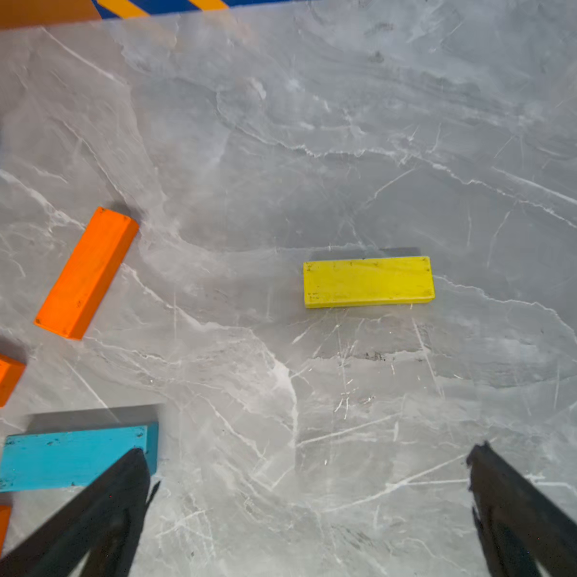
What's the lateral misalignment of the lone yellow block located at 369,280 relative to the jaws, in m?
0.04 m to the right
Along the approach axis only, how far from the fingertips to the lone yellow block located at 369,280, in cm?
14 cm
